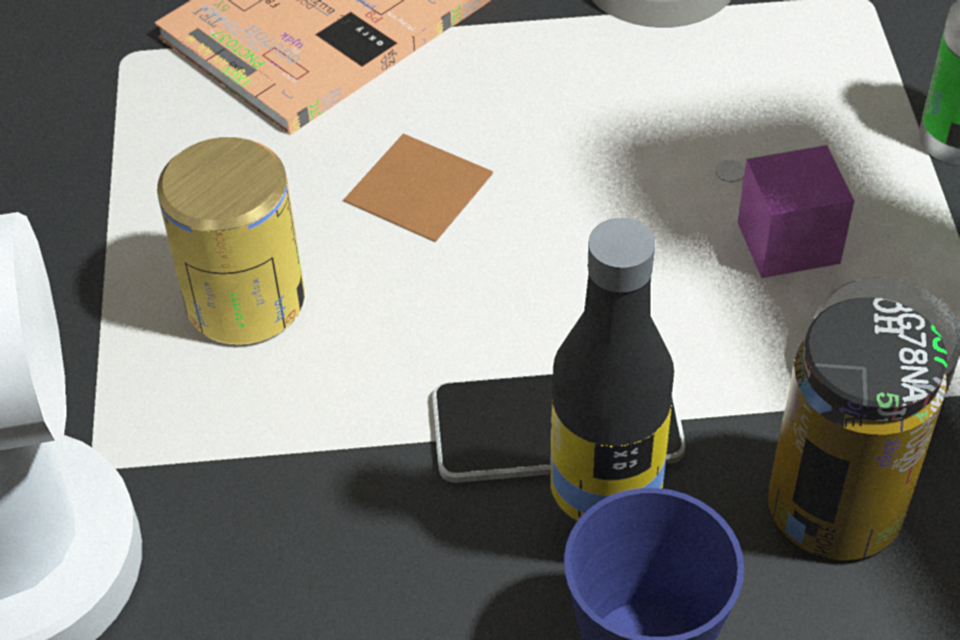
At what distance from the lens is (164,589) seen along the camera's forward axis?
90.2 cm

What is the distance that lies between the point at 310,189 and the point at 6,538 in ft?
1.150

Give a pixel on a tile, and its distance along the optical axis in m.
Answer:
(418, 187), 1.086 m

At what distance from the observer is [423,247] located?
105.6 cm

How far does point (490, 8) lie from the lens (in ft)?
3.944

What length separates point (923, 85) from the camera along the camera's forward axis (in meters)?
1.140

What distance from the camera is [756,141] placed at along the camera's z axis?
3.638 ft

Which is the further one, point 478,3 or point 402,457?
point 478,3

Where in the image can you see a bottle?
[610,382]

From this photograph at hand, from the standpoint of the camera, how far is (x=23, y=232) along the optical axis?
76.5cm

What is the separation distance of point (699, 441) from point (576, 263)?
0.499 ft

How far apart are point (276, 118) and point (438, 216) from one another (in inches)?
5.68

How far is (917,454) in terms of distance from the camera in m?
0.837

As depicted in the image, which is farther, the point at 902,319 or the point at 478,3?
the point at 478,3

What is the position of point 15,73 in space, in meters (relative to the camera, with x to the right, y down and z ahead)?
(-0.327, -0.173, 1.169)

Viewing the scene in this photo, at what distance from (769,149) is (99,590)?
0.524 meters

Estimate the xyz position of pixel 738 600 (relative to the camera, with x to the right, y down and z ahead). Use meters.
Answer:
(0.138, 0.150, 0.890)

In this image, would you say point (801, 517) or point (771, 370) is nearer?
point (801, 517)

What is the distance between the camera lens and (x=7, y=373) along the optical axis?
2.359 ft
